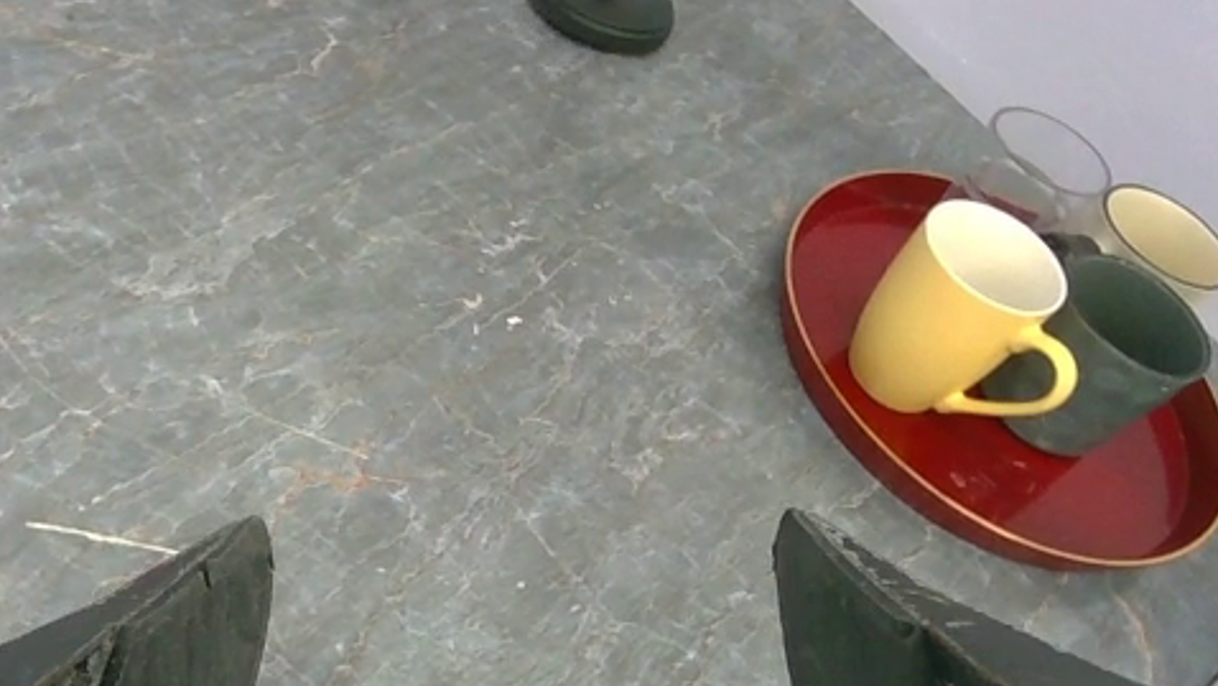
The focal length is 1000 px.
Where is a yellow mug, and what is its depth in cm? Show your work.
Position in the image: (964, 299)
Edges: (865, 307), (1058, 307)
Apparent size = 1058 - 865 = 193 px
Real size ≈ 9.8 cm
Depth = focal length × real size / apparent size = 1000 × 9.8 / 193 = 50.8 cm
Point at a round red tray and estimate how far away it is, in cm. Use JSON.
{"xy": [1145, 498], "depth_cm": 59.4}
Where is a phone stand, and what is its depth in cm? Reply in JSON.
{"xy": [602, 1], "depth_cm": 72.1}
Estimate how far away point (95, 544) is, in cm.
40.4
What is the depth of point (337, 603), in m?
0.42
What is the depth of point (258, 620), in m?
0.14
